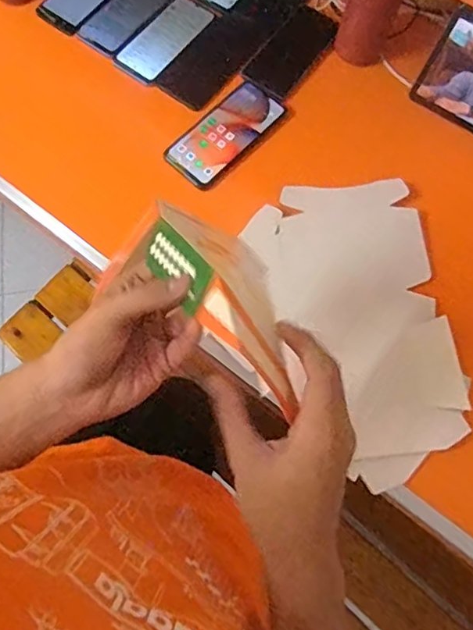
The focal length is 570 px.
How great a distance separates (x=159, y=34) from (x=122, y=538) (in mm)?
662

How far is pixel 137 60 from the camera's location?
2.470 feet

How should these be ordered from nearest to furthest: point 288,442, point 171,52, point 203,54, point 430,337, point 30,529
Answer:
point 30,529 → point 288,442 → point 430,337 → point 171,52 → point 203,54

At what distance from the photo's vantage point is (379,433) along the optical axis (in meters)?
0.670

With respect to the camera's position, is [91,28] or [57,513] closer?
[57,513]

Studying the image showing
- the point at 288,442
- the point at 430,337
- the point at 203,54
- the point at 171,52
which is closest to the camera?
the point at 288,442

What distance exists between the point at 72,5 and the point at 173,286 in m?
0.623

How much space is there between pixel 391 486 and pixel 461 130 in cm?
46.9

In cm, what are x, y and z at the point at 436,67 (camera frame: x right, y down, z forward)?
(25.2, -31.2, 69.6)

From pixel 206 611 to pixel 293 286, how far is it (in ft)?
1.349

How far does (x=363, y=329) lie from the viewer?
69.9 centimetres

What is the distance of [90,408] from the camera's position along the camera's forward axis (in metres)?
0.389

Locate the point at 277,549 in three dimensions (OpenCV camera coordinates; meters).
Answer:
(0.025, 0.143, 0.384)

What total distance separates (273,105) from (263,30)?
0.235 metres

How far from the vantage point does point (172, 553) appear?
391 mm

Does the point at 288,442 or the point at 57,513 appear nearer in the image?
the point at 57,513

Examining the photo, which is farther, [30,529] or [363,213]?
[363,213]

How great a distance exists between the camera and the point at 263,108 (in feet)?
2.447

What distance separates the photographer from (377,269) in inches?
27.60

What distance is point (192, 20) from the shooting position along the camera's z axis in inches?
30.04

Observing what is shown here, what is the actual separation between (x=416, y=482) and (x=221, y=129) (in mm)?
505

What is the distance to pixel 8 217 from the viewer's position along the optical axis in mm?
1514

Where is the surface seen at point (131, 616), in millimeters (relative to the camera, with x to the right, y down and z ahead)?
(-54, 150, 314)
